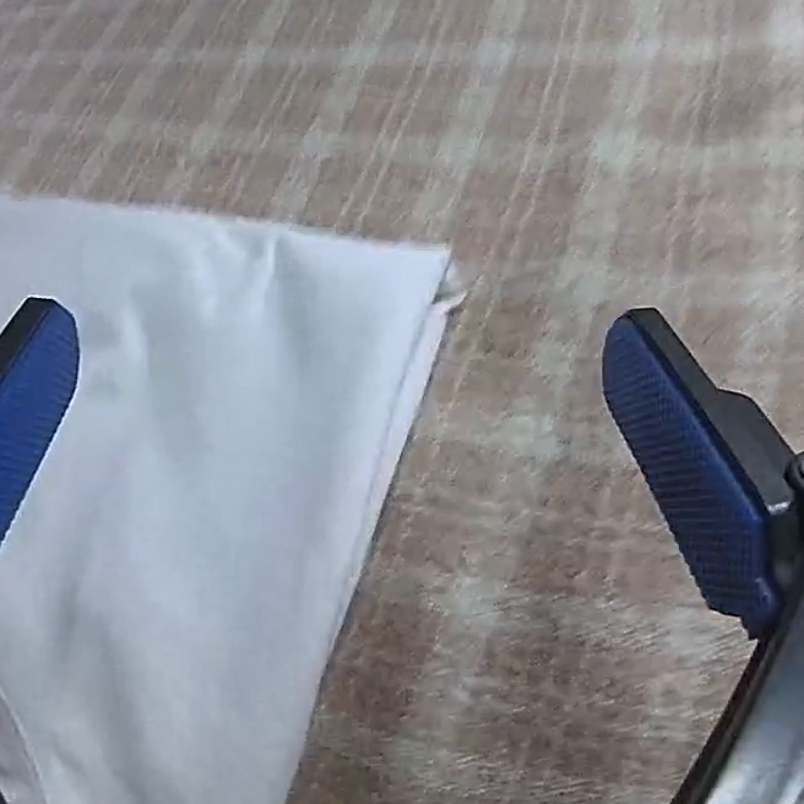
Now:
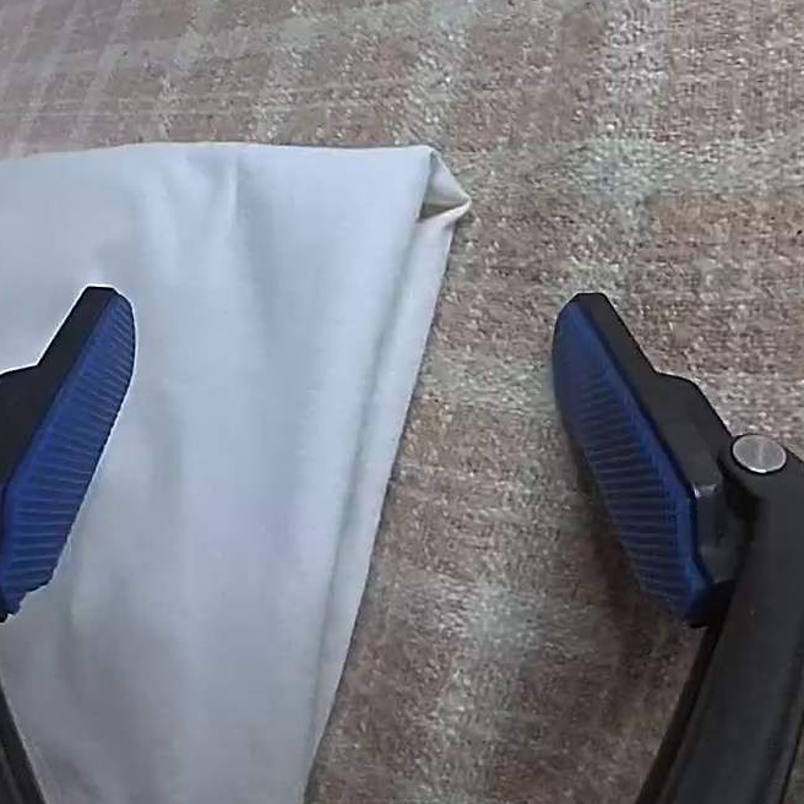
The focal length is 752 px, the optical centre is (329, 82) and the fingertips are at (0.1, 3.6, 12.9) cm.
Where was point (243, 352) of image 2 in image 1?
[280, 386]
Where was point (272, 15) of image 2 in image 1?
[293, 125]
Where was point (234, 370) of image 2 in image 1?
[271, 399]
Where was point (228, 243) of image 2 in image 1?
[266, 300]
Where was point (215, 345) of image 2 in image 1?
[251, 377]
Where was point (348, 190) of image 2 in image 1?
[379, 273]
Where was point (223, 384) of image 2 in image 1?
[260, 409]
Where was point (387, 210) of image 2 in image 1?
[412, 292]
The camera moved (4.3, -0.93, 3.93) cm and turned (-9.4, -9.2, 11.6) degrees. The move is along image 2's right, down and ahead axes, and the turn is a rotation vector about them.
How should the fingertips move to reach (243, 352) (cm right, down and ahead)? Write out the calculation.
In image 1: (280, 386)
Lens distortion: noticeable, but triangulation still works here
Corrected for the turn = (280, 386) rotated by (9.4, 9.2, -11.6) degrees = (447, 244)
Parallax in x = 447 - 243 = 204 px
Pixels from centre = 447 - 329 = 118 px
Depth = (focal length * move right - pixels from centre * move ahead) / parallax = (752 * 4.3 - 118 * 3.93) / 204 = (3233.6 - 463.74) / 204 = 2769.86 / 204 = 13.6 cm
Right of the camera: about -1.6 cm
Down from the camera: about 5.1 cm
From the fingertips = (right, down, depth) - fingertips = (-1.6, 5.1, 13.6) - (0.1, 3.6, 12.9) = (-1.7, 1.5, 0.7) cm
Between the fingers? maybe
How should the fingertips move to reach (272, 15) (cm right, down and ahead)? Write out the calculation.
In image 1: (293, 125)
Lens distortion: small
Corrected for the turn = (293, 125) rotated by (9.4, 9.2, -11.6) degrees = (411, -4)
Parallax in x = 411 - 272 = 139 px
Pixels from centre = 411 - 329 = 82 px
Depth = (focal length * move right - pixels from centre * move ahead) / parallax = (752 * 4.3 - 82 * 3.93) / 139 = (3233.6 - 322.26) / 139 = 2911.34 / 139 = 20.9 cm
Right of the camera = (x - centre x) * depth / focal length = (272 - 329) * 20.9 / 752 = -1.6 cm
Down from the camera = (y - centre y) * depth / focal length = (15 - 82) * 20.9 / 752 = -1.9 cm
From the fingertips = (right, down, depth) - fingertips = (-1.6, -1.9, 20.9) - (0.1, 3.6, 12.9) = (-1.7, -5.5, 8.0) cm
Between the fingers? no
